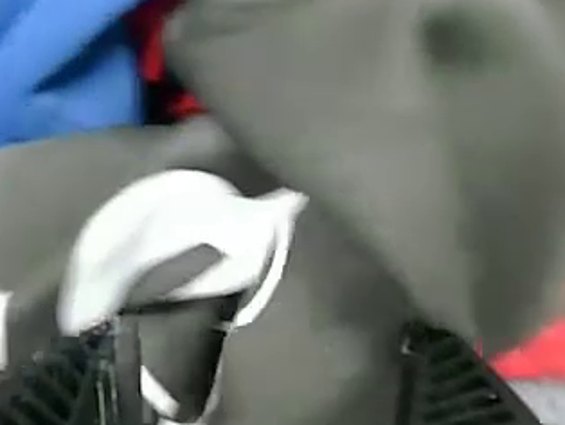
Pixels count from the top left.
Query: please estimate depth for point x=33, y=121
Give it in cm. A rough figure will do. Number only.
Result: 15
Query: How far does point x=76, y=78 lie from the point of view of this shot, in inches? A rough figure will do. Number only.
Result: 6
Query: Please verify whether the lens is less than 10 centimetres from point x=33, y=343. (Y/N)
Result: N
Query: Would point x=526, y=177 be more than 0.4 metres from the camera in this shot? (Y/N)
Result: N
